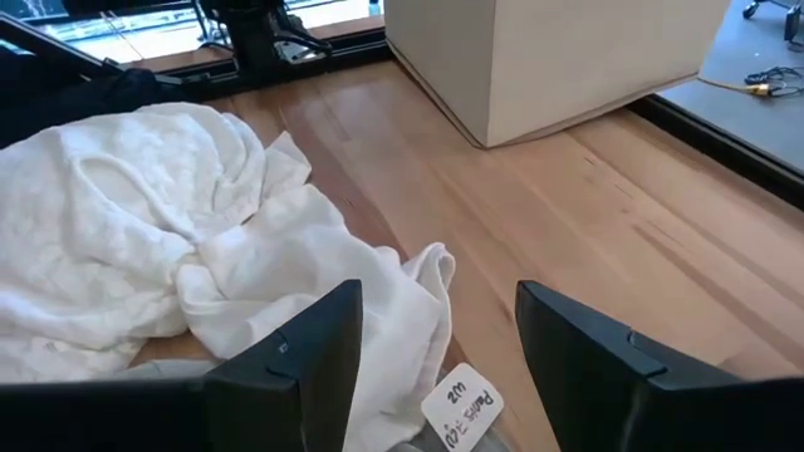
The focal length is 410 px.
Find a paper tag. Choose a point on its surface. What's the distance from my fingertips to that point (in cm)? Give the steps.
Where the fingertips would meet: pixel (448, 296), depth ≈ 10.9 cm
Paper tag: pixel (461, 407), depth ≈ 22.6 cm
Ahead = object depth − fingertip depth = 22.6 − 10.9 = 11.7 cm
Right of the fingertips ≈ 1.9 cm
Down from the fingertips ≈ 8.2 cm
Straight-line distance = √(ahead² + right² + down²) = √(11.7² + 1.9² + 8.2²) = 14.4 cm
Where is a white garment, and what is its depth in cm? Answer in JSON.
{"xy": [135, 259], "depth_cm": 26.7}
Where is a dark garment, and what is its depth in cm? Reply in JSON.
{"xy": [48, 99], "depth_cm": 40.4}
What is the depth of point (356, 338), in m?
0.094
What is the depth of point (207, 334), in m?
0.252
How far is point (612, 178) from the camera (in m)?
0.380
